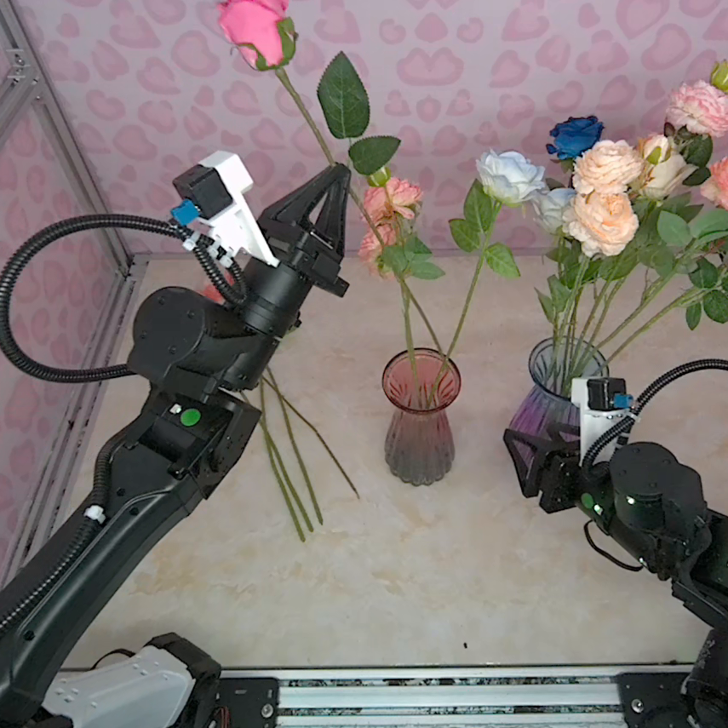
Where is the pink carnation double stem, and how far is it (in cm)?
(696, 111), 67.6 cm
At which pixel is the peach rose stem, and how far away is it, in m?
(602, 221), 0.666 m
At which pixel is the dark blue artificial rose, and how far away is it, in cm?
(570, 138), 76.1 cm
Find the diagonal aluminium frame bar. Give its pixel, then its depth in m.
(9, 100), 0.886 m
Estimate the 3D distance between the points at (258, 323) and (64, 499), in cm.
64.2
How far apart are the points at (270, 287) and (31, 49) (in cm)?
70.1
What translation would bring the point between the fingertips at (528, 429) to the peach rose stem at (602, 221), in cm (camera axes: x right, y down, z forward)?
6.1, -23.2, -8.0
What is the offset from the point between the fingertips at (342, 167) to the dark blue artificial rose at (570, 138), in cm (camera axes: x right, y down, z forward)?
25.4, -8.2, 21.4
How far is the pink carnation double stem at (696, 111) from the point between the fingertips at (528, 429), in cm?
39.4
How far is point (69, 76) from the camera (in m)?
0.984
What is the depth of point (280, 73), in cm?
48.7
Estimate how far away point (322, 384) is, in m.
1.047
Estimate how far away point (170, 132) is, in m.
1.063
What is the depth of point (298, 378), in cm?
105.5
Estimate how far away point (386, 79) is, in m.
0.999
